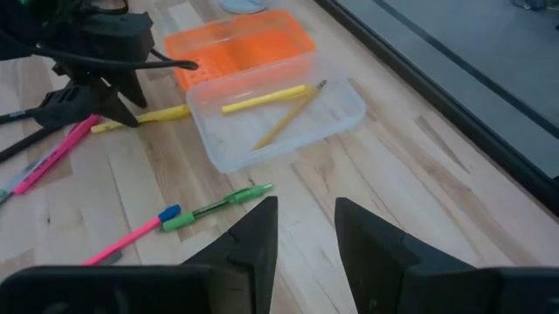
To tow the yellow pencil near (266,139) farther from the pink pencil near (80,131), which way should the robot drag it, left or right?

Right

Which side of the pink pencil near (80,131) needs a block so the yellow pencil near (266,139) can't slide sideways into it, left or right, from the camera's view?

Right

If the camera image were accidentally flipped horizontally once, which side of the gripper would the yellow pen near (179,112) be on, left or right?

Right

